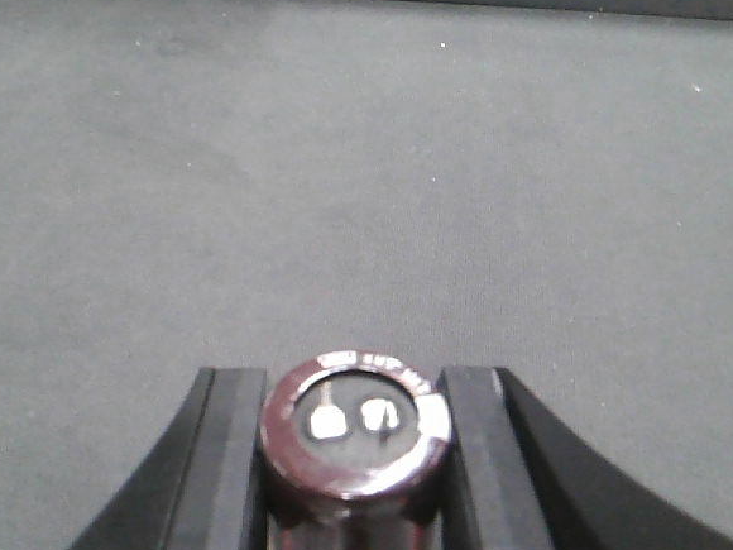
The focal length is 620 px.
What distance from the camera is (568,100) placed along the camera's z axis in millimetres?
741

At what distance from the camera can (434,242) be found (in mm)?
586

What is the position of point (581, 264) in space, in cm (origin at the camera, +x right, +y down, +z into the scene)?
(19.2, -0.9, 56.8)

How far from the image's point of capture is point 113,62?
0.790m

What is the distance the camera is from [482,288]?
0.549 m

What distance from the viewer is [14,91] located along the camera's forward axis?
29.27 inches

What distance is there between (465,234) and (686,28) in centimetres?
51.7

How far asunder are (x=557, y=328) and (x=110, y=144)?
0.498 m

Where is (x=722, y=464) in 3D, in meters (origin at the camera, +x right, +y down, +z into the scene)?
(0.242, 0.129, 0.446)

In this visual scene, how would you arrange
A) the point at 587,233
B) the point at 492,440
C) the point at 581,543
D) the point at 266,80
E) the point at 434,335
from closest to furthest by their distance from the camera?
the point at 581,543 → the point at 492,440 → the point at 434,335 → the point at 587,233 → the point at 266,80

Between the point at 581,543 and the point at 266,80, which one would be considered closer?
the point at 581,543

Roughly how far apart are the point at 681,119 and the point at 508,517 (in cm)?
74.8

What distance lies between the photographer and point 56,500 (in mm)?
423

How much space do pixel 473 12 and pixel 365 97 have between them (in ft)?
0.850

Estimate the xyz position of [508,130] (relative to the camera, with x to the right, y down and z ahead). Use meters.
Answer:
(0.159, -0.161, 0.702)

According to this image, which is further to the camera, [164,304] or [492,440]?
[164,304]

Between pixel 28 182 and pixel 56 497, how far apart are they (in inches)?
13.74

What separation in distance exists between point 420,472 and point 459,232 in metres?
0.516

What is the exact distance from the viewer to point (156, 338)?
0.510 metres

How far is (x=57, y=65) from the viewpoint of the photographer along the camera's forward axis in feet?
2.575

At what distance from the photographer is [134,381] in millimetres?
483

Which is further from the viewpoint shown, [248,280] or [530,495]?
[248,280]

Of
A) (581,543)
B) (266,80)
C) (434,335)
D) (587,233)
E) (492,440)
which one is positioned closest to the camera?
(581,543)
